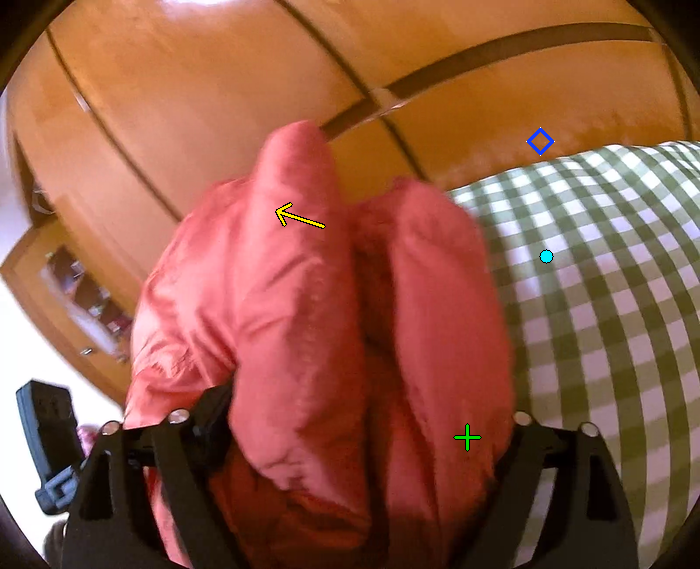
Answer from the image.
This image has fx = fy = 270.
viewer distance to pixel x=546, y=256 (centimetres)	15
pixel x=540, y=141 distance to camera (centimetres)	21
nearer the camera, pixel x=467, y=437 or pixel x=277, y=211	pixel x=467, y=437
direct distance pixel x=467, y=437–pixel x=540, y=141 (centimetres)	31
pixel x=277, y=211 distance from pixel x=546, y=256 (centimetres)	17
